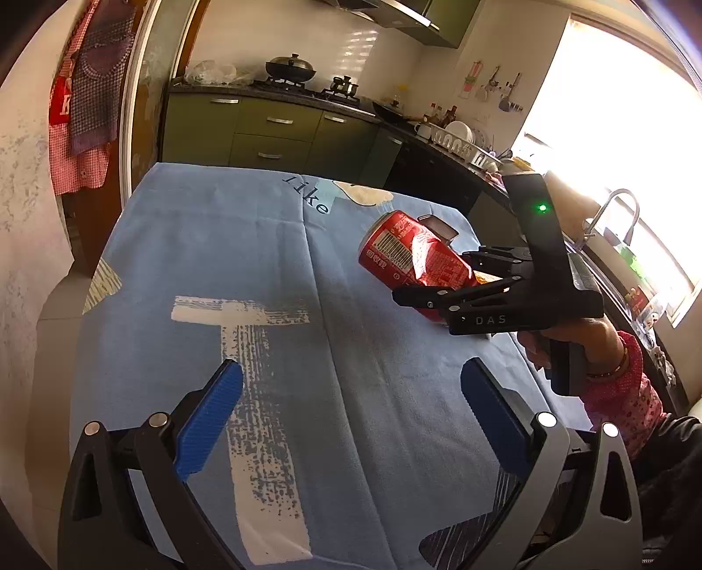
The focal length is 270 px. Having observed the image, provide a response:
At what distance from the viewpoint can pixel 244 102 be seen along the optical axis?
3.522 ft

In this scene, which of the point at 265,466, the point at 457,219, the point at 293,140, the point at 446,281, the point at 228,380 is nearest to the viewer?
the point at 228,380

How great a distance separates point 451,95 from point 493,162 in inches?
27.75

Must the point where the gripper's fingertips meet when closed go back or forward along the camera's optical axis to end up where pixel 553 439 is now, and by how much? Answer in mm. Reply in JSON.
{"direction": "back", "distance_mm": 79}

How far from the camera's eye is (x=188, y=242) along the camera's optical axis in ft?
0.810

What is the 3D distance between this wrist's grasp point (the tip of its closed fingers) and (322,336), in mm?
99

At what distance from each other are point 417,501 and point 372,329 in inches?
6.30

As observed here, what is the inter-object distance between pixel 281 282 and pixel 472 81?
2070 mm

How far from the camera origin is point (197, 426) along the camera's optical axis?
0.222 ft

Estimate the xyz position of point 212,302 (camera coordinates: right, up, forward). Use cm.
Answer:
(-11.6, -1.2, 20.9)

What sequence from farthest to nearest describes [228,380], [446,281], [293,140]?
[293,140] → [446,281] → [228,380]

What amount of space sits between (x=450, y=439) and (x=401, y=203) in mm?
408

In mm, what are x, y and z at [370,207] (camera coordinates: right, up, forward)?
(37, 137, 439)

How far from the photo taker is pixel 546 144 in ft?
3.627

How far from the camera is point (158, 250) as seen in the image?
224 mm

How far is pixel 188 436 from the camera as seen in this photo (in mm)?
61

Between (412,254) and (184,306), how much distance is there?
0.199 m

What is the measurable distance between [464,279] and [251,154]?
1.460m

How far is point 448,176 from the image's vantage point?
3.669ft

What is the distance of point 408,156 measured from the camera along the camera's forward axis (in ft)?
4.314

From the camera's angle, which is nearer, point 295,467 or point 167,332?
point 295,467

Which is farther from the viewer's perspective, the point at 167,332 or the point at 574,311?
the point at 167,332

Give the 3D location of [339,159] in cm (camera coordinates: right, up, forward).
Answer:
(-5.2, 81.4, 156.1)

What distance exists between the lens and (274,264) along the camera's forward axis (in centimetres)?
27.2

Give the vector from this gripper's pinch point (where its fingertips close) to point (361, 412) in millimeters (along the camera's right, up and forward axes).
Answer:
(10, -57, 56)

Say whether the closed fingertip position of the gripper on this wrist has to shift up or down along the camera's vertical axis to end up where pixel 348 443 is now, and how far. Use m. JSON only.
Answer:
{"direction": "down", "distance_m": 0.072}

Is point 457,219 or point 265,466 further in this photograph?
point 457,219
